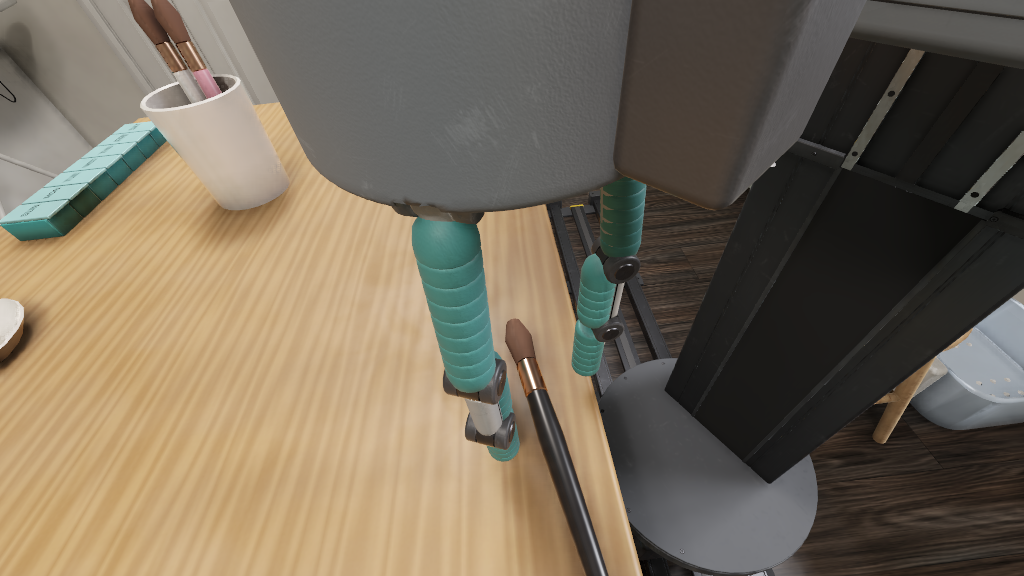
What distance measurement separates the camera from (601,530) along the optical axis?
18.5cm

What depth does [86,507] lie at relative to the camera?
209 mm

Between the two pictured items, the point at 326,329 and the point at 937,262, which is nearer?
the point at 326,329

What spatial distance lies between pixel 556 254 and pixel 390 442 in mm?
181

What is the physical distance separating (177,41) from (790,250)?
68.7cm

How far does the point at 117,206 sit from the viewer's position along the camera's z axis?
416 mm

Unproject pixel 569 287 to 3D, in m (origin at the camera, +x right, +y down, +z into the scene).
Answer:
(0.215, -0.002, 1.475)

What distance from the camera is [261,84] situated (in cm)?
212.7

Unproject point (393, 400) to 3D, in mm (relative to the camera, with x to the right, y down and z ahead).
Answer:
(-72, 68, 238)

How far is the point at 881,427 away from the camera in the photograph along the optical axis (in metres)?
1.004

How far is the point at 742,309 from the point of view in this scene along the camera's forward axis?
2.034 ft

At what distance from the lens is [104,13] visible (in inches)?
72.66

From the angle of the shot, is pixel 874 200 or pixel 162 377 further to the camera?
pixel 874 200

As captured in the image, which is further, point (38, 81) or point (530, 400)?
point (38, 81)

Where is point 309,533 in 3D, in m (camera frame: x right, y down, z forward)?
(-0.099, 0.120, 0.193)

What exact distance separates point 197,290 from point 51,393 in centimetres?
10.2

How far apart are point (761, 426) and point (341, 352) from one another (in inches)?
29.28

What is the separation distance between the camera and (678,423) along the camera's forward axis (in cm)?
85.9

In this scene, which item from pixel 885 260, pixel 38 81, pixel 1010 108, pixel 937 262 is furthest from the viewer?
pixel 38 81

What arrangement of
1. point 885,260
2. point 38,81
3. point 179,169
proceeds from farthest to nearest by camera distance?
point 38,81 → point 179,169 → point 885,260

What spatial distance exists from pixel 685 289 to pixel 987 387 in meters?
0.812

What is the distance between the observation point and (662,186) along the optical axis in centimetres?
6.5

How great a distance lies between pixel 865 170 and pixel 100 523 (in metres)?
0.659
